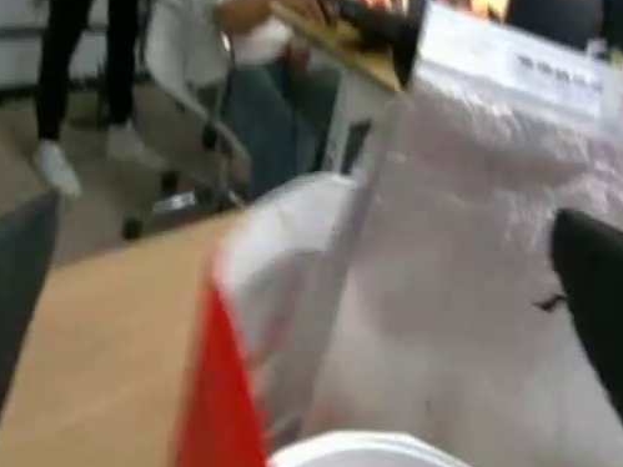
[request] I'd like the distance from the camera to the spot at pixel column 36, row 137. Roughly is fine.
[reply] 9 feet
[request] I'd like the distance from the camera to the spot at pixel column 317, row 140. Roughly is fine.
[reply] 6 feet
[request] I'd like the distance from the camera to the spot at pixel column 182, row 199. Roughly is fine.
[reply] 8 feet
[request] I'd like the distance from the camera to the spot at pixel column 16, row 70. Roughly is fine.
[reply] 9 feet
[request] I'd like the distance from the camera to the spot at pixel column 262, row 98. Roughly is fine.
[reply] 6 feet
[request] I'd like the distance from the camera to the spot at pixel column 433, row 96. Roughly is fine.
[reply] 1 foot
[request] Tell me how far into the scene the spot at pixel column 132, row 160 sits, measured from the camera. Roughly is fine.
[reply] 9 feet
